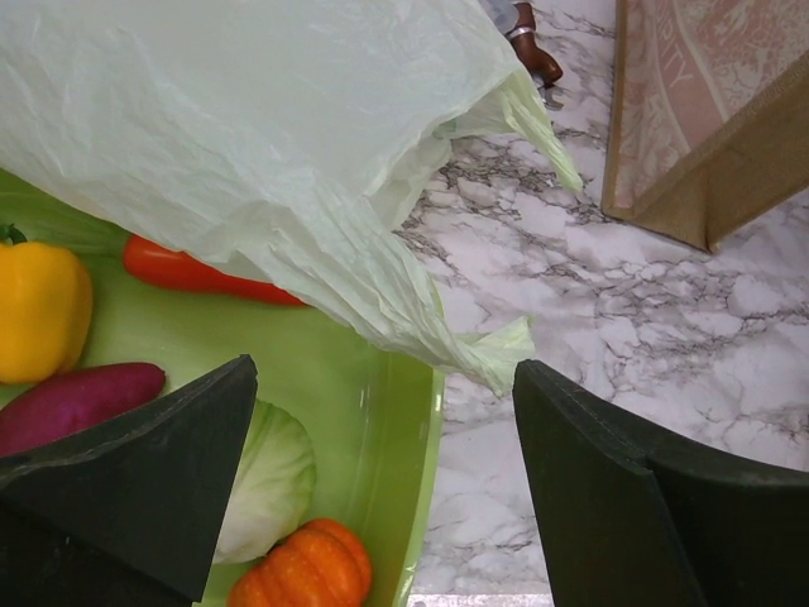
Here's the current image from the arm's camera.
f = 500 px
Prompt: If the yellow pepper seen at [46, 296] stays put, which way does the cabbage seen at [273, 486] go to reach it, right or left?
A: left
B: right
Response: A

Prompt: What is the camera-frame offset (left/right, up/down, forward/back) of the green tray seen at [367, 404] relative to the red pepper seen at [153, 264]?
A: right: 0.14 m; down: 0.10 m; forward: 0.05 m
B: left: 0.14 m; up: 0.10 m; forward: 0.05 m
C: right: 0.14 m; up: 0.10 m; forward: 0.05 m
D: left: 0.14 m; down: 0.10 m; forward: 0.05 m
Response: A

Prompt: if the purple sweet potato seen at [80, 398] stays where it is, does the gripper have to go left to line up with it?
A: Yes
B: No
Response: A

